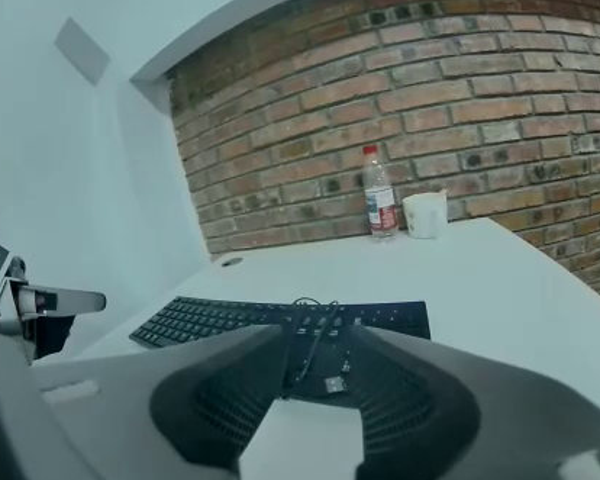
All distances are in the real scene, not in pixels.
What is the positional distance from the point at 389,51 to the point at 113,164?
0.803 metres

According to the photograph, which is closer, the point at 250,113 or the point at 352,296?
the point at 352,296

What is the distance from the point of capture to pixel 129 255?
54.9 centimetres

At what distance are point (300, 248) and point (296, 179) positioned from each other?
0.193 m

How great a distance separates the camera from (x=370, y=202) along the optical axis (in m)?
0.465

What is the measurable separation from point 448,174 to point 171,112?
35.57 inches

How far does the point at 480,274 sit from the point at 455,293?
0.207ft

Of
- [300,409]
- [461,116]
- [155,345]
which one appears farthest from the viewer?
[461,116]

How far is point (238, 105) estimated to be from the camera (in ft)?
1.879

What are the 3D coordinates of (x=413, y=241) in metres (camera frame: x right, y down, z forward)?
(0.253, 0.006, 0.454)

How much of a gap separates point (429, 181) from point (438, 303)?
346 mm

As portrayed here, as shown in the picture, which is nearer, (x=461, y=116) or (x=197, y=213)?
(x=461, y=116)

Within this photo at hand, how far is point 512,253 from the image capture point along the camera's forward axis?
0.282m

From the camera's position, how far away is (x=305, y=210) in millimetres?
611

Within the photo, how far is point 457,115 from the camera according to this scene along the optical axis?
1.314ft

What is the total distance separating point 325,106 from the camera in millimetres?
502

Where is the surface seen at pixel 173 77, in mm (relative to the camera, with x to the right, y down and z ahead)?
(-464, -569, 611)

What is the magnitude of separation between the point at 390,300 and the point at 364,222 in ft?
1.000

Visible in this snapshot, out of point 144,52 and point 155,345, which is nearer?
point 155,345

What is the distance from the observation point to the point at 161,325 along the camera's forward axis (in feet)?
1.071

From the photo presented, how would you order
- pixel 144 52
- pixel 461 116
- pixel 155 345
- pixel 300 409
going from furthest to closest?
pixel 144 52, pixel 461 116, pixel 155 345, pixel 300 409

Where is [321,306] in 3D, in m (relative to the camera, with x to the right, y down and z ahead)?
(0.027, 0.087, 0.280)

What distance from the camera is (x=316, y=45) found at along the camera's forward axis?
449 mm
